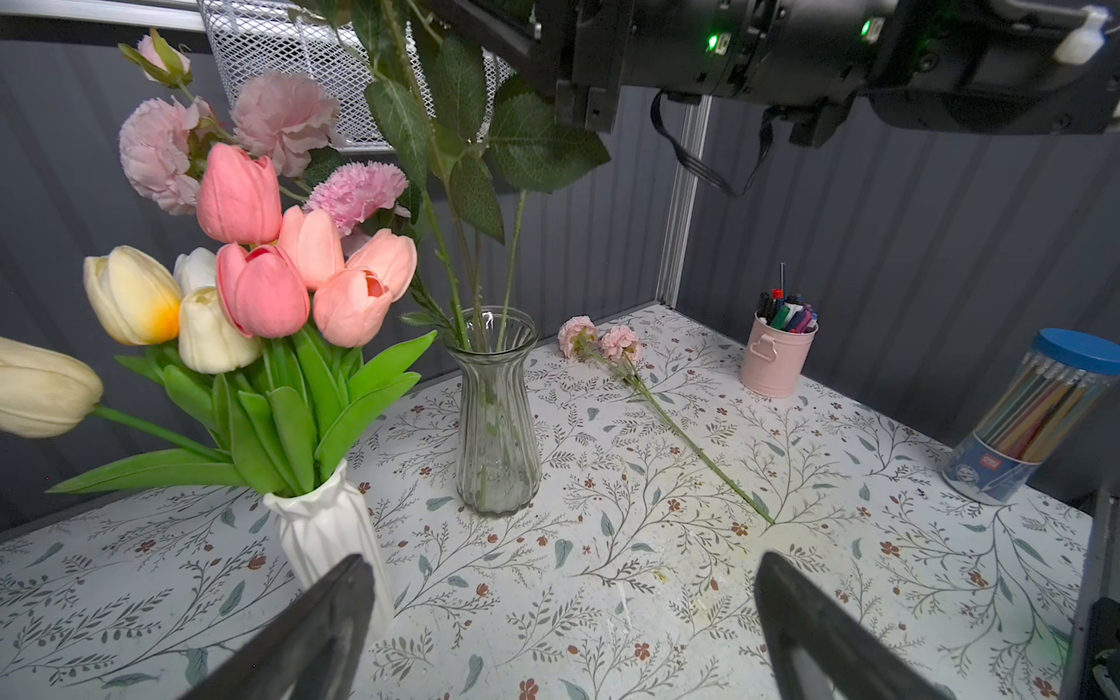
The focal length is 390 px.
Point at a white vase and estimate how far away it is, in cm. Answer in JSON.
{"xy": [324, 518], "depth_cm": 27.2}
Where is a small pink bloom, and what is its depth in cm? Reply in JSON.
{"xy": [285, 112], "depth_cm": 27.2}
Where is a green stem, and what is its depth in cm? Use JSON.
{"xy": [102, 412], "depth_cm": 18.5}
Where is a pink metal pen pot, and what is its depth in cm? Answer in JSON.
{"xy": [776, 353], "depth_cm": 62.3}
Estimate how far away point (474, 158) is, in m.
0.237
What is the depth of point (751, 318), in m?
0.849
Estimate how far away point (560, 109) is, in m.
0.173
